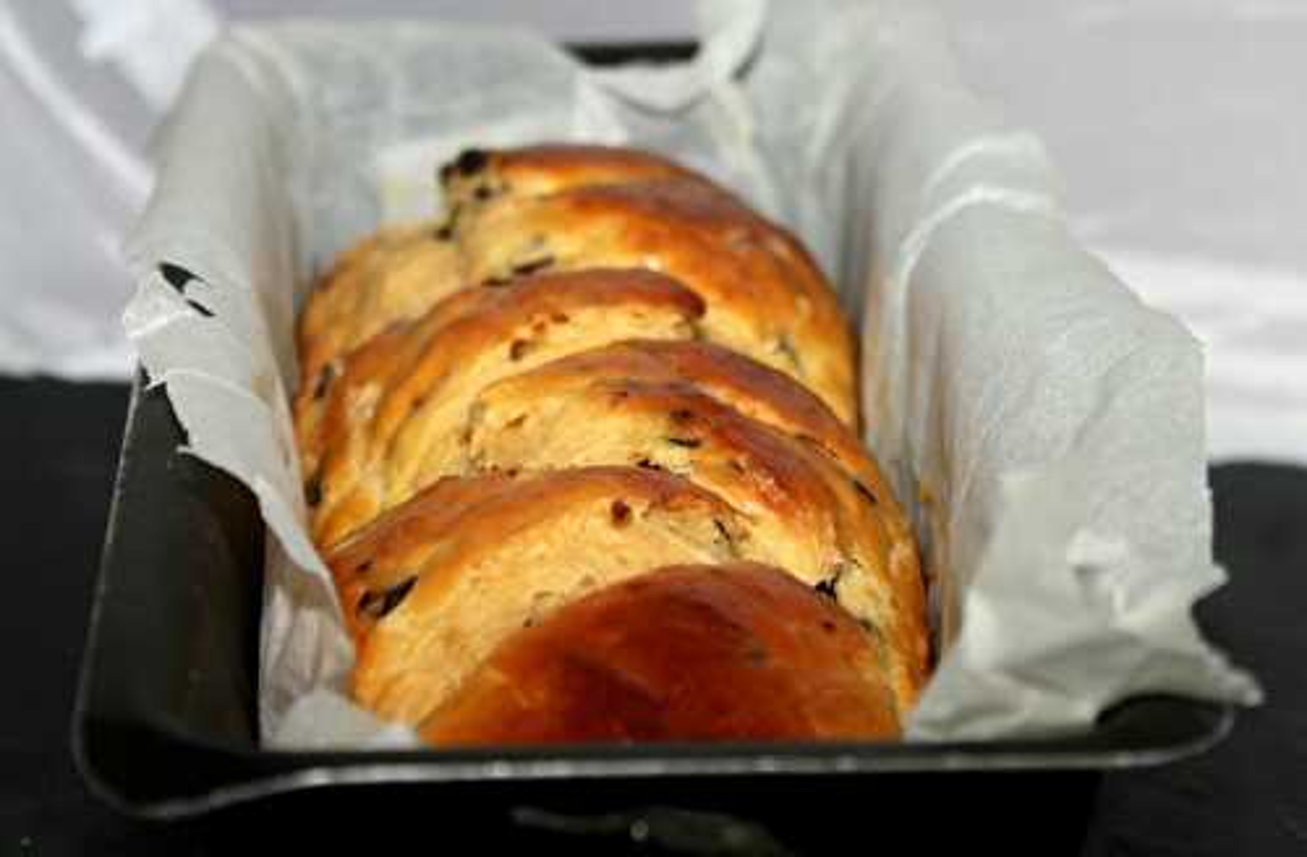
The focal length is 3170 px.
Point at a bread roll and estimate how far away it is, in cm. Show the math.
Position in the image: (602, 466)
Edges: (367, 241), (884, 738)
Apparent size = √((884 - 367)² + (738 - 241)²) = 717 px
Actual size ≈ 10.5 cm
Depth = focal length × actual size / apparent size = 3170 × 10.5 / 717 = 46.4 cm
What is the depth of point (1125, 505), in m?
0.414
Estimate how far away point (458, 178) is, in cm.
59.3
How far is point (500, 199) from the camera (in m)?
0.578
